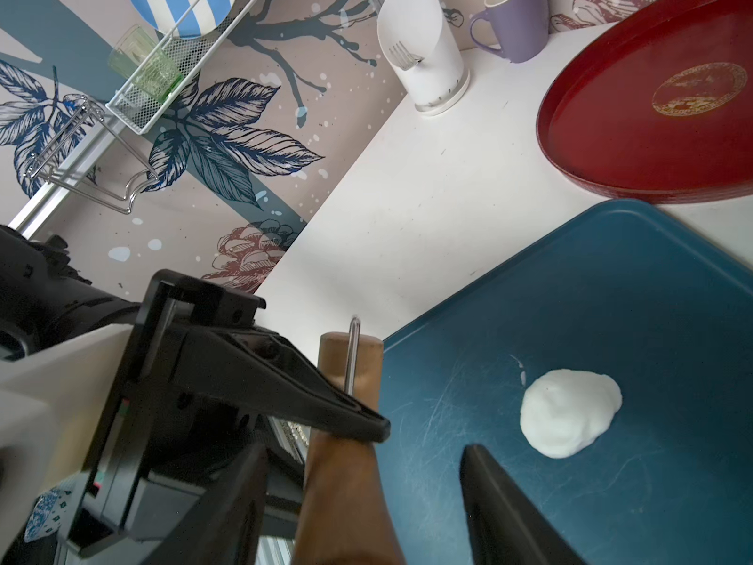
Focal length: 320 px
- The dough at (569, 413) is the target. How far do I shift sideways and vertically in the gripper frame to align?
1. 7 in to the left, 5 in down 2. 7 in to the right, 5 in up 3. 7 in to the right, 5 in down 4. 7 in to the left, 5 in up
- 3. 7 in to the right, 5 in down
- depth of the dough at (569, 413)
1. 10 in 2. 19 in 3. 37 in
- 1. 10 in
